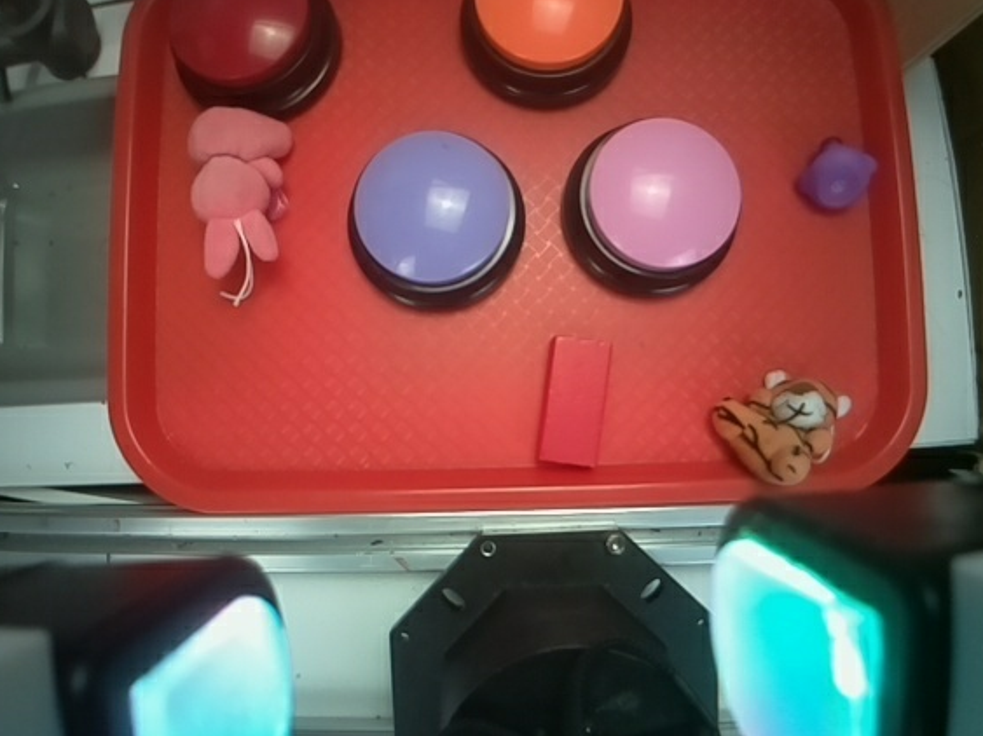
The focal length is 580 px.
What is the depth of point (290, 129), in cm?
29.3
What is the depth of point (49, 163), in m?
0.290
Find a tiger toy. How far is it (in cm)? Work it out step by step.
Position in the image: (781, 426)
Edges: (741, 460), (822, 386)
Span in pixels = sqrt((822 - 741)**2 + (460 - 386)**2) = 110 px
Actual span ~ 5.2 cm
Depth = focal length * actual span / span in pixels = 580 * 5.2 / 110 = 27.4 cm
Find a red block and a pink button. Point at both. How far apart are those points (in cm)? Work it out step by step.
Red block: pixel (577, 400), depth ~ 27.9 cm
Pink button: pixel (660, 196), depth ~ 26.2 cm
Offset across the image ~ 10.1 cm
Depth offset = 27.9 - 26.2 = 1.7 cm
Distance = sqrt(offset across the image**2 + depth offset**2) = sqrt(10.1**2 + 1.7**2) = 10.2 cm
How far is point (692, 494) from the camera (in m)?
0.280
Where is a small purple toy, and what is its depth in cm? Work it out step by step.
Position in the image: (837, 173)
Edges: (820, 210), (852, 146)
Span in pixels = sqrt((852 - 820)**2 + (210 - 146)**2) = 72 px
Actual span ~ 3.3 cm
Depth = focal length * actual span / span in pixels = 580 * 3.3 / 72 = 26.6 cm
